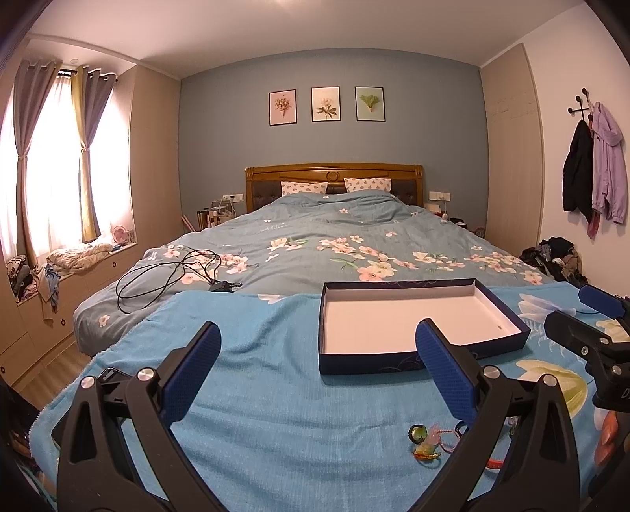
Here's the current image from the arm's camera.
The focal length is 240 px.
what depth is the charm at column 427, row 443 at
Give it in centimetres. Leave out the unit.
14.4

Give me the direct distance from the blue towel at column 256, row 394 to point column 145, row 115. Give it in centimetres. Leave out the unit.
277.8

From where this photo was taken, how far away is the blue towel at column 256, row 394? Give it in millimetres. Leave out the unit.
218

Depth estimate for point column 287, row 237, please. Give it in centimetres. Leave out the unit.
103.5

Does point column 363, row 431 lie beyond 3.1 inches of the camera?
yes

